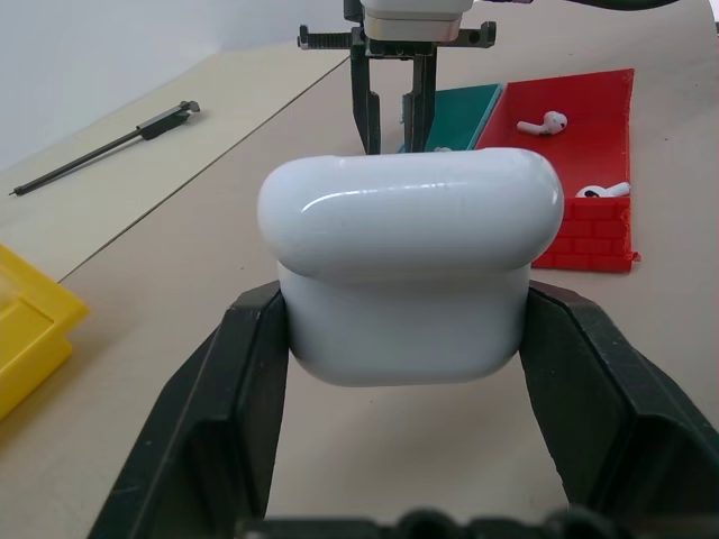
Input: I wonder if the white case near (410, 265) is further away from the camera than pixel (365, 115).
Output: No.
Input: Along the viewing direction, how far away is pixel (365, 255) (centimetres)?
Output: 7.1 cm.
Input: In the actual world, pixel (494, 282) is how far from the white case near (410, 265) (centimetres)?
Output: 2.0 cm.
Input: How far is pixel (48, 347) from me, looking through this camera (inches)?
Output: 8.0 in.
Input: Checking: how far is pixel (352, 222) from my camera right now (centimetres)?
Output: 6.9 cm.
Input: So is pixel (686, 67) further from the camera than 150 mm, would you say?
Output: Yes.
